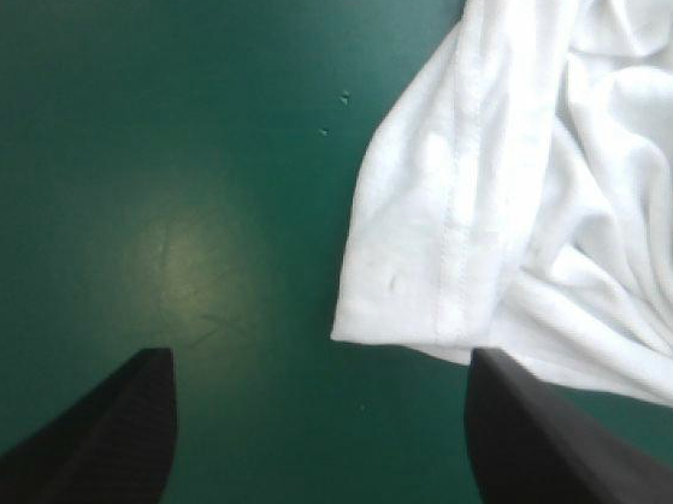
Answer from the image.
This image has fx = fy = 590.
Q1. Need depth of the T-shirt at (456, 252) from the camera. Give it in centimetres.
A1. Close to 20.6 cm.

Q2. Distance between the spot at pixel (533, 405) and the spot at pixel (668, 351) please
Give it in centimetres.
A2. roughly 15.1 cm

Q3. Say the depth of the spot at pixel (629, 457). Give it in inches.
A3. Its depth is about 3.2 in.

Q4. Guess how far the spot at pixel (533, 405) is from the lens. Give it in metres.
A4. Around 0.094 m.

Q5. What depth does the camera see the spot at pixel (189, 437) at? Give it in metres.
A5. It's 0.249 m away.

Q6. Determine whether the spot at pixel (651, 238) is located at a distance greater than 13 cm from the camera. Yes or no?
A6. yes

